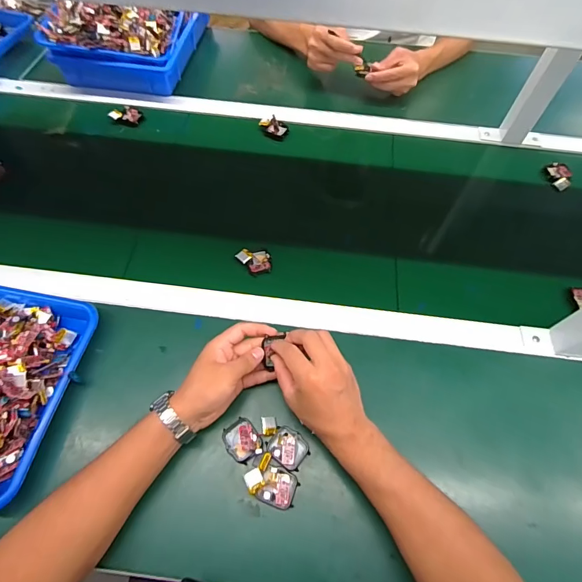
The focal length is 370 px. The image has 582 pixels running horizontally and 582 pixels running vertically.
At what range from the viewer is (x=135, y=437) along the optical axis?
38.6 cm

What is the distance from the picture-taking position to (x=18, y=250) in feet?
1.993

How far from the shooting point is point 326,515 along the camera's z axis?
1.351 ft

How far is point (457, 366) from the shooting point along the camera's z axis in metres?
0.500

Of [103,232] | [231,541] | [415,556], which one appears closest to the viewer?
[415,556]

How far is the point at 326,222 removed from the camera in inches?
41.27

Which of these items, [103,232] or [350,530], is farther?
[103,232]

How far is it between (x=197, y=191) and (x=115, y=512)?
0.602 metres

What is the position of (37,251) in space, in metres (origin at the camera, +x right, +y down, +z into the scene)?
(-0.428, -0.066, 0.629)

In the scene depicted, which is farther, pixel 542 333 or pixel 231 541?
pixel 542 333

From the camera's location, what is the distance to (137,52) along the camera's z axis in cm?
69.8

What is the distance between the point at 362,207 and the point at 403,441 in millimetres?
697

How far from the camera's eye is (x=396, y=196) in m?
0.983

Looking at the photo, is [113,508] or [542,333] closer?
[113,508]

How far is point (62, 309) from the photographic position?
19.79 inches

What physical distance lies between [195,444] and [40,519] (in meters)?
0.155

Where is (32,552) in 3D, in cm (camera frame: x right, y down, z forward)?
(-23.0, 23.3, 33.3)

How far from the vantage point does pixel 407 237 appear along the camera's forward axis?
1021mm

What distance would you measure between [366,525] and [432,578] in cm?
8.3

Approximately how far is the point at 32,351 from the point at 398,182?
86.0 centimetres

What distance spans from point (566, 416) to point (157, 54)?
2.905 ft

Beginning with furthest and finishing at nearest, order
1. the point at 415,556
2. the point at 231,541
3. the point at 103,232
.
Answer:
the point at 103,232
the point at 231,541
the point at 415,556

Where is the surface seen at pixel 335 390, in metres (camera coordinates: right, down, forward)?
(0.046, 0.103, 0.389)
